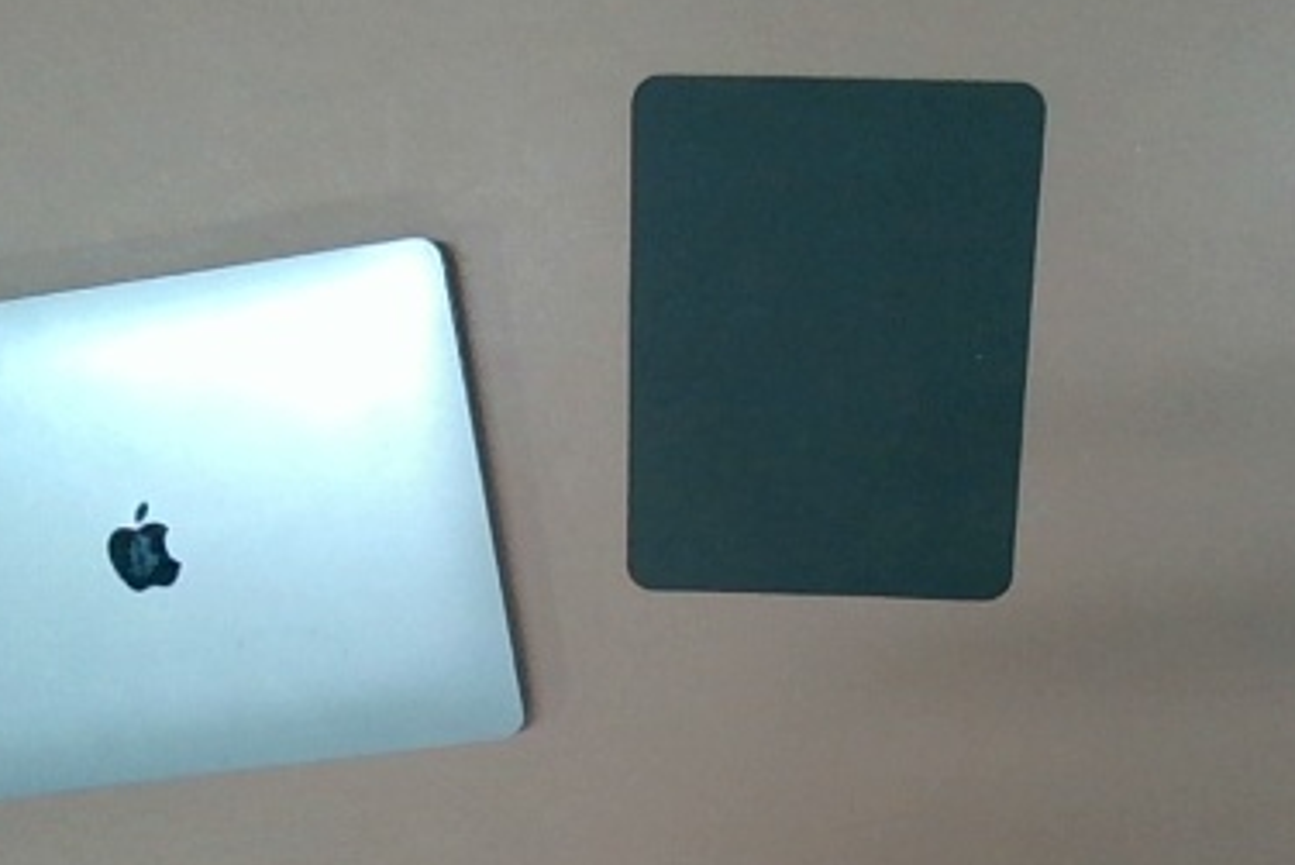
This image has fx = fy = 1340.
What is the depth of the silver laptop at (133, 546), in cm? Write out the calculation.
Actual size ≈ 21.3 cm
Opposite edges: (95, 291), (169, 778)
Apparent size = √((169 − 95)² + (778 − 291)²) = 493 px
Distance from the camera = focal length × actual size ÷ apparent size = 1340 × 21.3 ÷ 493 = 57.9 cm
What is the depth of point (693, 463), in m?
0.566
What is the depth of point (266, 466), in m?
0.564
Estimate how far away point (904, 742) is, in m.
0.592
